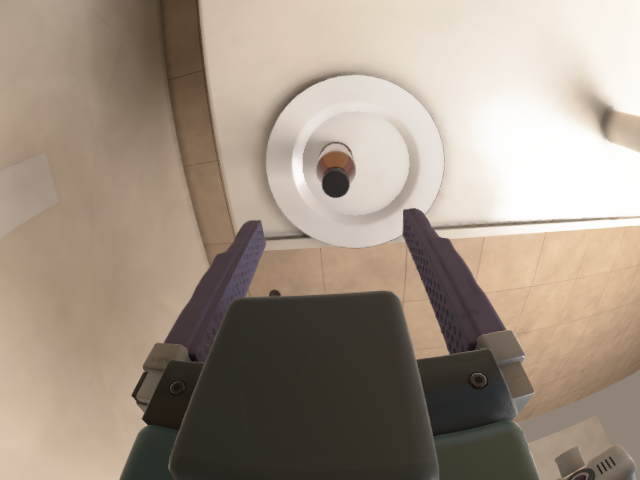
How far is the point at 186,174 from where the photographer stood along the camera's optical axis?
4.473ft

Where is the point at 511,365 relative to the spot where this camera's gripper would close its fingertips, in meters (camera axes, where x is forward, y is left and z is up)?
(-0.106, -0.045, -0.041)

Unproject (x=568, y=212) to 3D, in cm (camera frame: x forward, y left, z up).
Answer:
(42.4, -48.0, 5.3)

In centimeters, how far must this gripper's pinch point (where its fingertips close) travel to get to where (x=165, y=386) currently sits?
12.7

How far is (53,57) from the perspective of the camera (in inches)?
19.07

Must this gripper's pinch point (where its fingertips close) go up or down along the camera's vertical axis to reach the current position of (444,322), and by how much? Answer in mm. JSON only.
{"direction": "down", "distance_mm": 36}

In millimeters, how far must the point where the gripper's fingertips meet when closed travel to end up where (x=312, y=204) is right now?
276

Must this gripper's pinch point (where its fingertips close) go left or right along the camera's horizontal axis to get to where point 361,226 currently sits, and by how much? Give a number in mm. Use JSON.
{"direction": "right", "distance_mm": 57}

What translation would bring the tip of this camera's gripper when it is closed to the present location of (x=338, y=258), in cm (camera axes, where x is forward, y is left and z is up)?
(136.9, -9.0, -10.4)

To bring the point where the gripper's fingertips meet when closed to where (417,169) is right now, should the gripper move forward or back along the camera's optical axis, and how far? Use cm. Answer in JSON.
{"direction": "forward", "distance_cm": 23.6}

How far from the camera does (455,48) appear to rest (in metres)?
0.327

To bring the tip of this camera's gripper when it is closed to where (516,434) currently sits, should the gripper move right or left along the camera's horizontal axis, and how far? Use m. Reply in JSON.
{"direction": "right", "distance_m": 0.029}

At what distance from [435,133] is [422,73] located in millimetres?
89

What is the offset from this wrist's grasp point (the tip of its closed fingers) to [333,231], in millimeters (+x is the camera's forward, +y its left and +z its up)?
(286, -14, 6)

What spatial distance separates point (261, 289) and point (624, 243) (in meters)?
2.676

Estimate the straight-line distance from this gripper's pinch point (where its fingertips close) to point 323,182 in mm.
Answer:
127

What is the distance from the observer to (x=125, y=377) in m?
0.803

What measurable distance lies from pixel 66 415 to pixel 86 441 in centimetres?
11.9

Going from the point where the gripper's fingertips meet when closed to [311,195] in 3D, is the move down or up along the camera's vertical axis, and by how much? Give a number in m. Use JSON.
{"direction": "up", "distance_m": 0.059}

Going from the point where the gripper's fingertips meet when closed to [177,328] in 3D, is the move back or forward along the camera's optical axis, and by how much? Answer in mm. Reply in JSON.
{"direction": "back", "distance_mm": 79}
